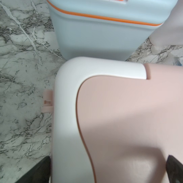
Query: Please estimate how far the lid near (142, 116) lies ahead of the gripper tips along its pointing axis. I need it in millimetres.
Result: 12 mm
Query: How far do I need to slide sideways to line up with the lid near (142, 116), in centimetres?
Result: 2.9 cm right
